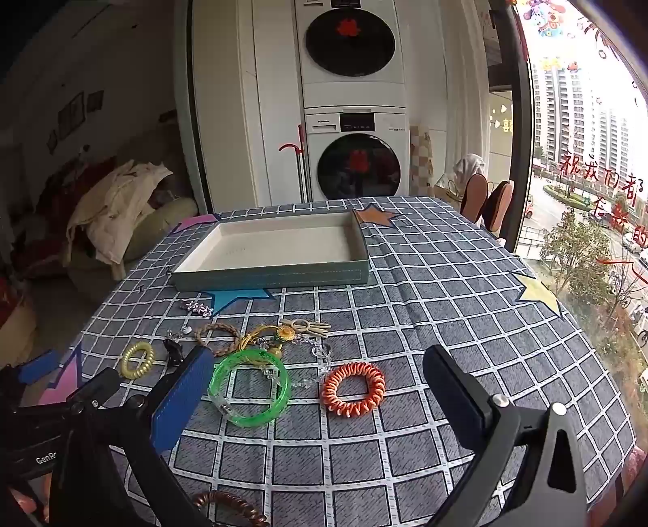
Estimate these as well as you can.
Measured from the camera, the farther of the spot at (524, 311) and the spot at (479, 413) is the spot at (524, 311).
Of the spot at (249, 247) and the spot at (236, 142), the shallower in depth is the spot at (249, 247).
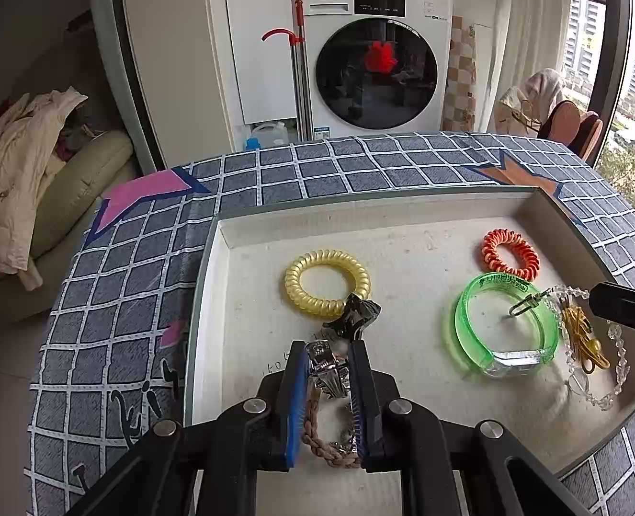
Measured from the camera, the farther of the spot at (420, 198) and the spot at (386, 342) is the spot at (420, 198).
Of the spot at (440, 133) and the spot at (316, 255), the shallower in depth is the spot at (316, 255).
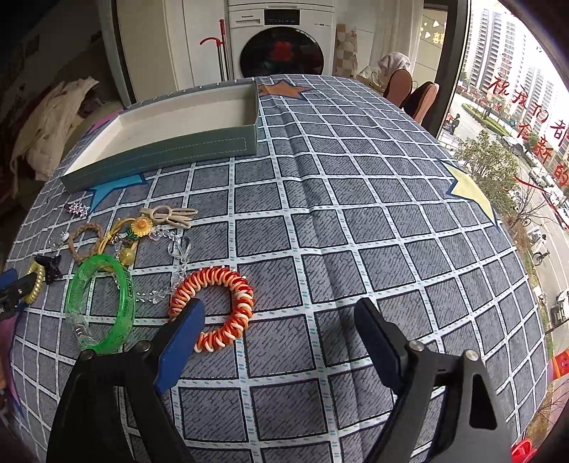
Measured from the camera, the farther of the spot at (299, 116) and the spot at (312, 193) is the spot at (299, 116).
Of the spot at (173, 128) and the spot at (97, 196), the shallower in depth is the spot at (97, 196).
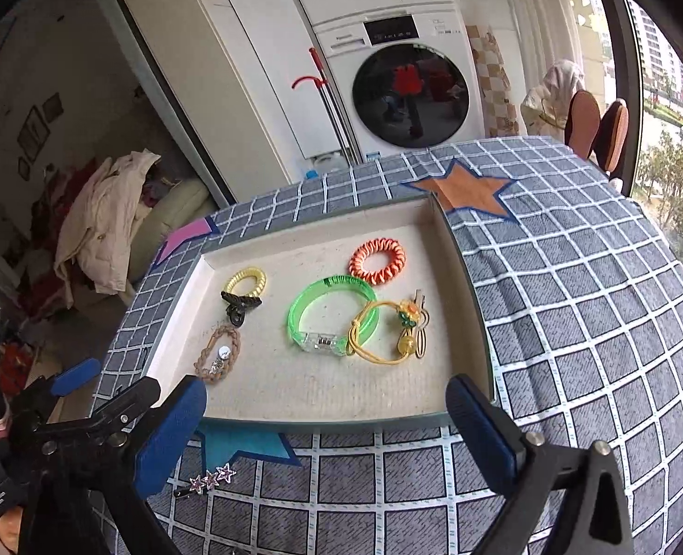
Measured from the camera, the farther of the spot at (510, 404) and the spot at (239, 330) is the spot at (239, 330).
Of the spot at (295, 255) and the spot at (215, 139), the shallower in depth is the spot at (295, 255).
